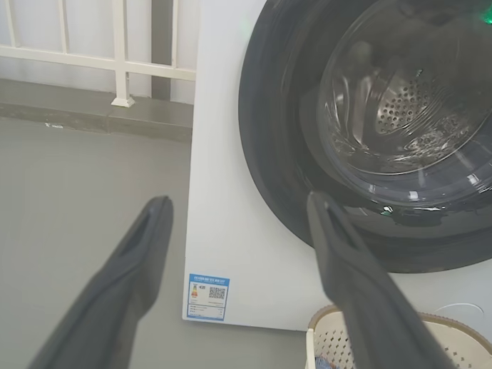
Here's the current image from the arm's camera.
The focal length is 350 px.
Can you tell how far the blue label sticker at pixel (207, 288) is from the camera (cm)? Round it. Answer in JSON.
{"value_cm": 59}
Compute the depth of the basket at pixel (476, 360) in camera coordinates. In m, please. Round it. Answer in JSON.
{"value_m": 0.53}
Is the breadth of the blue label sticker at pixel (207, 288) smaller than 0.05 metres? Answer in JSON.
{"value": false}
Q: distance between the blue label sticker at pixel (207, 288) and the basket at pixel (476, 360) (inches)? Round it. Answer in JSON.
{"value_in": 17}
